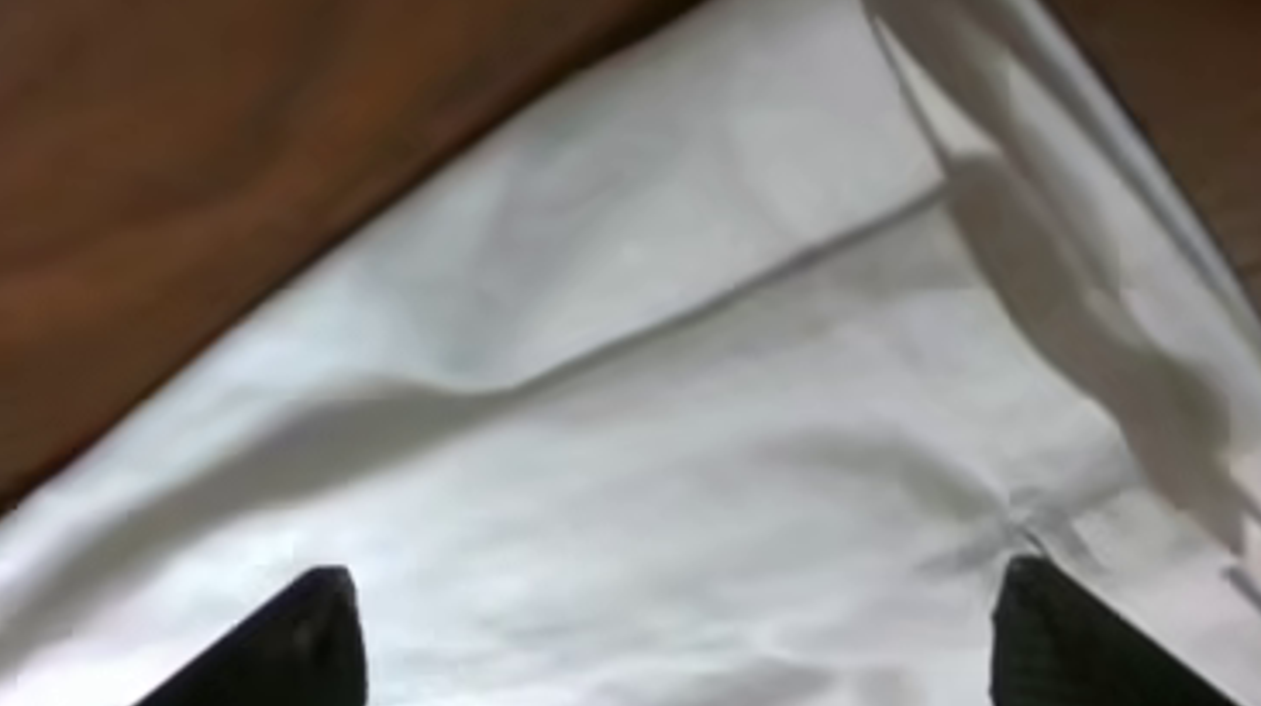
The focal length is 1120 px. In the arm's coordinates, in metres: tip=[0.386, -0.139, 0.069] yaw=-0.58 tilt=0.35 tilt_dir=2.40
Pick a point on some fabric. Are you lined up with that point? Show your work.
Fabric: pixel (790, 346)
Spot straight below the gripper: (836, 334)
Offset right in the picture: about -0.006 m
Offset up in the picture: about -0.003 m
Picture right, in the arm's axes = (cos(yaw), sin(yaw)) = (cos(-0.58), sin(-0.58)) = (0.836, -0.548)
Picture up, in the arm's axes = (-sin(yaw), cos(yaw)) = (0.548, 0.836)
Move = offset right * picture right + offset up * picture up = -0.006 * (0.836, -0.548) + (-0.003) * (0.548, 0.836) = (-0.007, 0.001) m
Target = tip + move = (0.386, -0.139) + (-0.007, 0.001) = (0.379, -0.138) m
Distance to move = sqrt((-0.007)^2 + 0.001^2) = 0.007 m
Lined up (within 0.02 m)? 0.007 < 0.02, so yes
